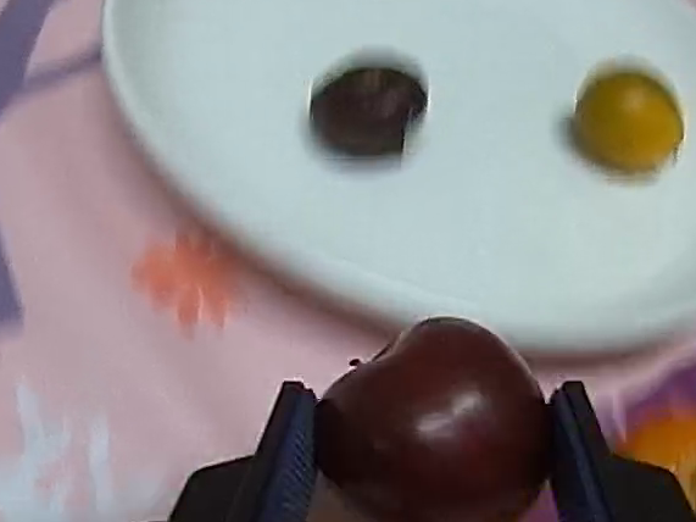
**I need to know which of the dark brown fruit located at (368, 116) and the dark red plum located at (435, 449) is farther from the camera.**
The dark brown fruit sits farther back.

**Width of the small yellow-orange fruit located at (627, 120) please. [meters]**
That'd be about 0.041 meters.

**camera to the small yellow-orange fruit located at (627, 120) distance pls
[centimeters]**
25.4 centimeters from the camera.

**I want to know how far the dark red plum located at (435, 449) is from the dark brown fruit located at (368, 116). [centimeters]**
Roughly 13.6 centimeters.

